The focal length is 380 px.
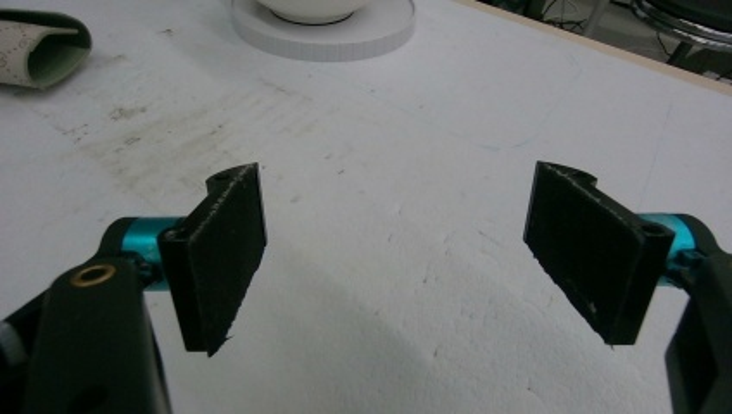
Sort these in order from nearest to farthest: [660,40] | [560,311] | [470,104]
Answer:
1. [560,311]
2. [470,104]
3. [660,40]

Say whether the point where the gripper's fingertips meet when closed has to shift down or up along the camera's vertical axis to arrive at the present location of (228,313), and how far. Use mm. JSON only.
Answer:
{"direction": "down", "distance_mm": 18}

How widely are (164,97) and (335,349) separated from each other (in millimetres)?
205

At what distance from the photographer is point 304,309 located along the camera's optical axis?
15.7 centimetres

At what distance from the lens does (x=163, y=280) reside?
0.258 feet

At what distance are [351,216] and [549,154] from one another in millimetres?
136

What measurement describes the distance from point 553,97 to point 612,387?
20.8 centimetres

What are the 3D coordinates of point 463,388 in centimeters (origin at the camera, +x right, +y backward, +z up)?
(3.7, -14.0, -6.9)

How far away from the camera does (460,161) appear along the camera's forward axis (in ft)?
0.74

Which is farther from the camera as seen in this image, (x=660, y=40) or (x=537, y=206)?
(x=660, y=40)

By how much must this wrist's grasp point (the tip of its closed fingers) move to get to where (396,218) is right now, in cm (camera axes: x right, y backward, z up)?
(0.7, -8.1, 0.0)

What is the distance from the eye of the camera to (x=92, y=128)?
224 mm

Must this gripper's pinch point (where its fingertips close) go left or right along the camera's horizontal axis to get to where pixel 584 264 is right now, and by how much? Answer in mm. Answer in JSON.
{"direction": "right", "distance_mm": 43}

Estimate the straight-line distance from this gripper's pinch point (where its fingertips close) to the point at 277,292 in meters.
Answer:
0.07

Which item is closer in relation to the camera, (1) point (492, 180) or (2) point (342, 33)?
(1) point (492, 180)

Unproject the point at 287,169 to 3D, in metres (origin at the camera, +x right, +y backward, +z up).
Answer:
(-0.044, -0.211, 0.021)

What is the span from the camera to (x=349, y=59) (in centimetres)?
29.4

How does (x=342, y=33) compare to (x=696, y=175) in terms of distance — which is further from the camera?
(x=342, y=33)

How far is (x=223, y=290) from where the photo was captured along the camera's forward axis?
0.08 metres

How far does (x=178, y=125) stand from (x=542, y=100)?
0.25m

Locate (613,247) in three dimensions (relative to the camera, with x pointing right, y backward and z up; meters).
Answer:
(0.052, -0.078, -0.009)

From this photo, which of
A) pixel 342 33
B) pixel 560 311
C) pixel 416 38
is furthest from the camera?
pixel 416 38

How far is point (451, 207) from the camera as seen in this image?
0.656 feet

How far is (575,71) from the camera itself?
30.8 centimetres

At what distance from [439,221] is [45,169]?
21.2 centimetres

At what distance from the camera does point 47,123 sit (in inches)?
8.85

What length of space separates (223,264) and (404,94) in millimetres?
216
